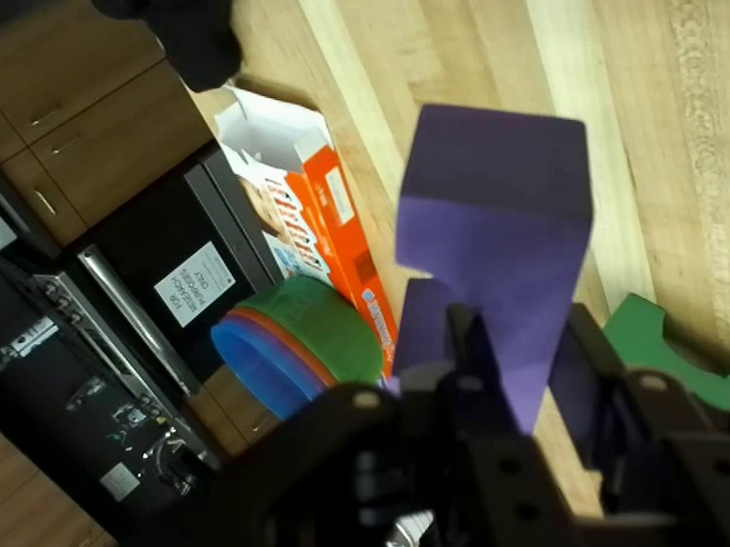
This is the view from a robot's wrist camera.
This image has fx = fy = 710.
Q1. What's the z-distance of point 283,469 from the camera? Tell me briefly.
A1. Somewhere near 10.1 centimetres.

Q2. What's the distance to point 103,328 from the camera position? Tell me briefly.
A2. Close to 259.8 centimetres.

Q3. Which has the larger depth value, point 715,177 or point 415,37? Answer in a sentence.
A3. Point 415,37 is more distant.

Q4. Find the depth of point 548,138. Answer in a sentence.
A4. Its depth is about 15.6 centimetres.

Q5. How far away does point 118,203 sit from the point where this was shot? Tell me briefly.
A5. About 259.1 centimetres.

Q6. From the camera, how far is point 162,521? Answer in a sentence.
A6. It's 9.1 centimetres away.

